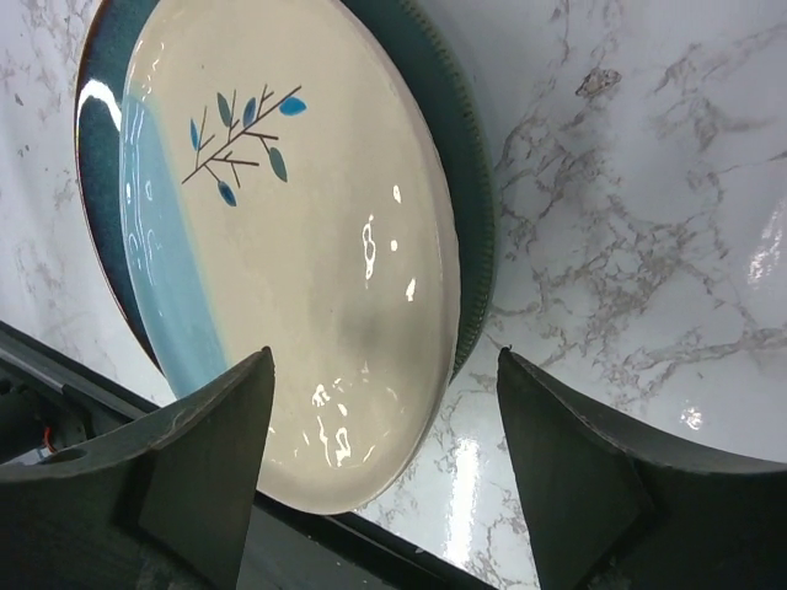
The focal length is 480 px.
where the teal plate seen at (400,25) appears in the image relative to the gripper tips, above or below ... above
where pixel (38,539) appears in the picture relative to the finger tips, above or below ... below
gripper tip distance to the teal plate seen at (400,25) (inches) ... 4.3
